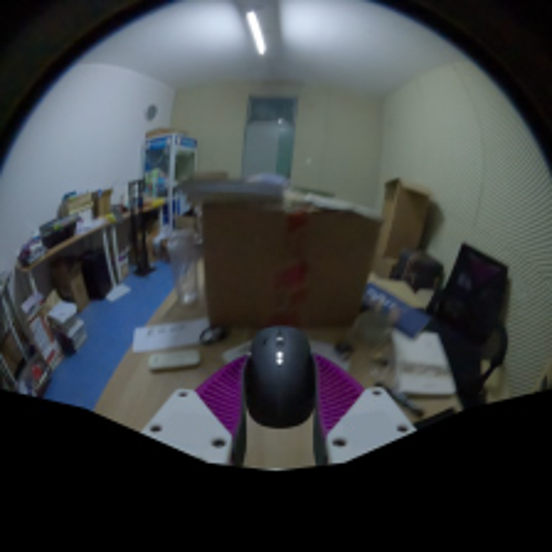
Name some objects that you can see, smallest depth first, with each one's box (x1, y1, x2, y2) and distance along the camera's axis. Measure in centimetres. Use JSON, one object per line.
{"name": "white paper stack", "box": [392, 330, 456, 394], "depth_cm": 40.3}
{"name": "white power strip", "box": [148, 350, 200, 372], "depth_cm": 40.8}
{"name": "brown cardboard box", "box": [202, 205, 382, 328], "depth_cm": 46.7}
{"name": "white paper sheet", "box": [133, 318, 209, 352], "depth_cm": 49.3}
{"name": "clear plastic cup", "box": [352, 306, 397, 389], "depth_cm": 50.2}
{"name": "clear plastic cup", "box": [168, 229, 202, 306], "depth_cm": 53.3}
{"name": "blue book", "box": [362, 283, 431, 338], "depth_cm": 56.3}
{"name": "brown cardboard box", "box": [91, 190, 113, 217], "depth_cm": 168.8}
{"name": "brown cardboard box", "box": [377, 180, 431, 259], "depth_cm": 173.7}

